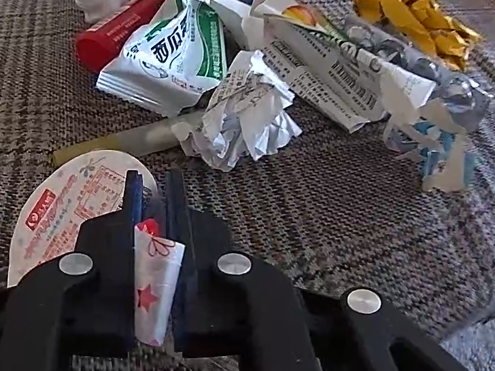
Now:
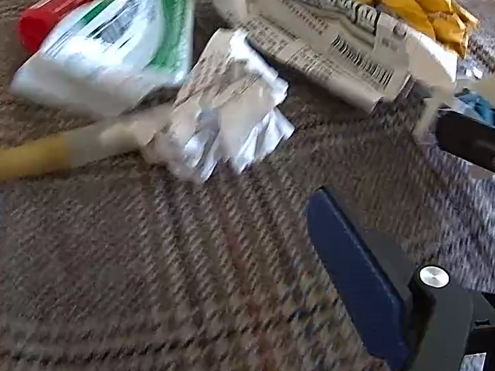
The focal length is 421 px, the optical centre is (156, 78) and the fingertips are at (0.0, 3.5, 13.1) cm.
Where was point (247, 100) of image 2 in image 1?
[261, 106]
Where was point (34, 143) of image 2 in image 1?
[93, 141]
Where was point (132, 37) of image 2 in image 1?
[181, 53]
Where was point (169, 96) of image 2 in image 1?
[204, 103]
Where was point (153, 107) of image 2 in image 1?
[191, 112]
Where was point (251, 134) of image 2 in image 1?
[264, 132]
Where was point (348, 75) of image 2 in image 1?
[334, 102]
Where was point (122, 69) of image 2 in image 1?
[177, 78]
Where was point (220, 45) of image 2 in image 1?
[242, 63]
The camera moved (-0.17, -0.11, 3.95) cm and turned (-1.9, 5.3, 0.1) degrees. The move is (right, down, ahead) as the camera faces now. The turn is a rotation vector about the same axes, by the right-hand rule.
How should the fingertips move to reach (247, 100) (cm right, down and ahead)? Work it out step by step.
Match in image 1: (261, 106)
Lens distortion: small
With the camera's turn undone = (261, 106) rotated by (1.9, -5.3, -0.1) degrees = (220, 91)
Shift in x = 220 - 247 = -27 px
Pixels from centre = 220 - 156 = 64 px
Depth = (focal length * move right - pixels from centre * move ahead) / shift = (421 * (-0.17) - 64 * 3.95) / (-27) = (-71.57 - 252.8) / (-27) = -324.37 / (-27) = 12.0 cm
Right of the camera = (x - centre x) * depth / focal length = (247 - 156) * 12.0 / 421 = 2.6 cm
Down from the camera = (y - centre y) * depth / focal length = (100 - 78) * 12.0 / 421 = 0.6 cm
Offset = (right, down, depth) - fingertips = (2.6, 0.6, 12.0) - (0.0, 3.5, 13.1) = (2.6, -2.9, -1.1) cm
Between the fingers? no
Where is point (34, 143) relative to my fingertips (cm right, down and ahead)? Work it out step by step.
Match in image 1: (93, 141)
Lens distortion: too large to triangulate
Depth by eye: about 14.9 cm
Right of the camera: about -4.5 cm
Down from the camera: about 2.4 cm
Offset = (right, down, depth) - fingertips = (-4.5, 2.4, 14.9) - (0.0, 3.5, 13.1) = (-4.5, -1.1, 1.8) cm
Between the fingers? no
